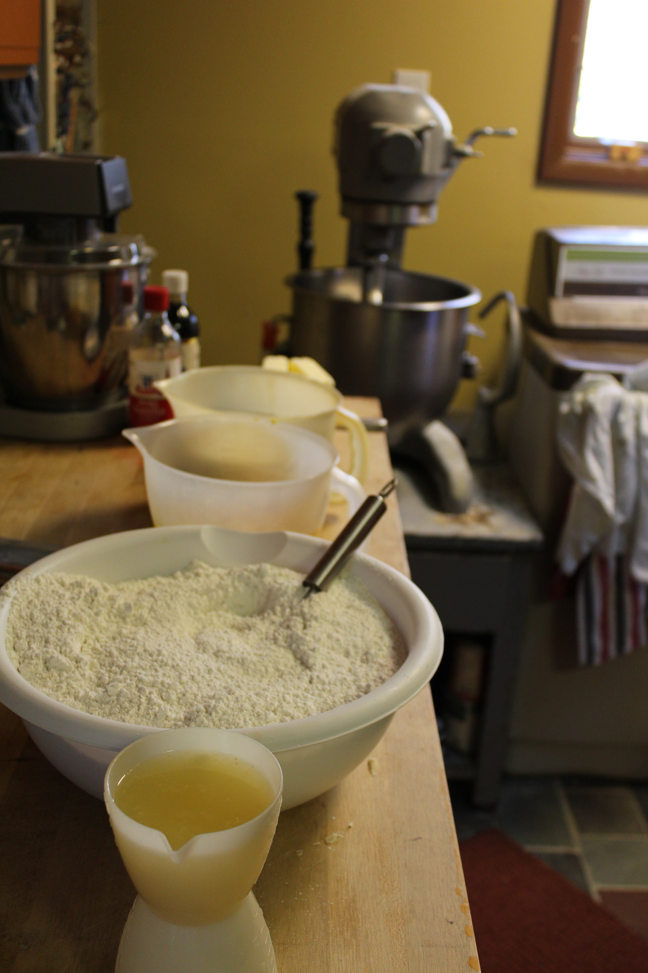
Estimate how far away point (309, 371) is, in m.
1.128
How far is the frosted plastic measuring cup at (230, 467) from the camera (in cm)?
82.9
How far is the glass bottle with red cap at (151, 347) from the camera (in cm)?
111.0
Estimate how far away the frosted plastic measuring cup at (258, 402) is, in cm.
100.7
